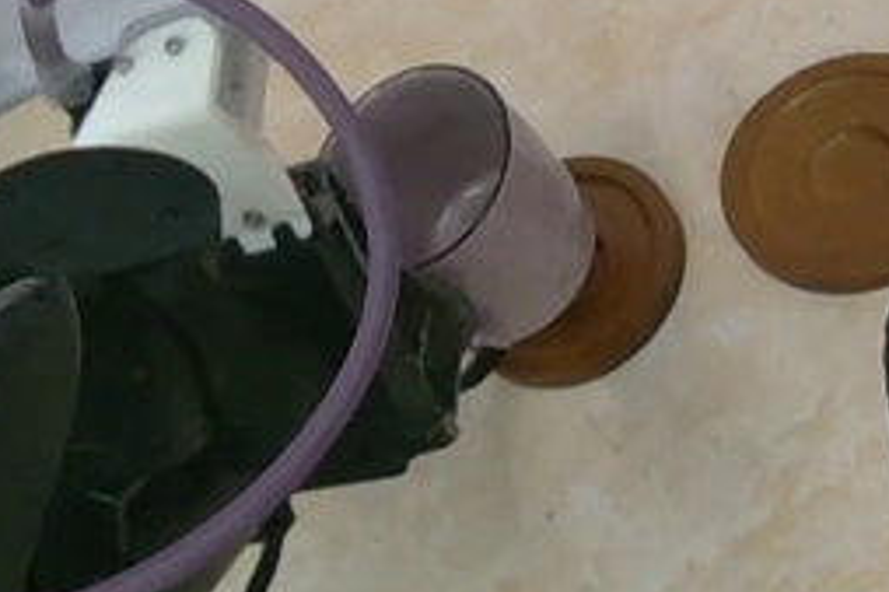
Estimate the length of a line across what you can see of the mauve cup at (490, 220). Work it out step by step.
True span: about 11.4 cm
Endpoints: (373, 93), (567, 304)
Apparent span = sqrt((567 - 373)^2 + (304 - 93)^2) = 287 px
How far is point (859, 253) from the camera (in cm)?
54.0
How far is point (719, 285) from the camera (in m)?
0.571
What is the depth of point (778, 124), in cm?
59.0
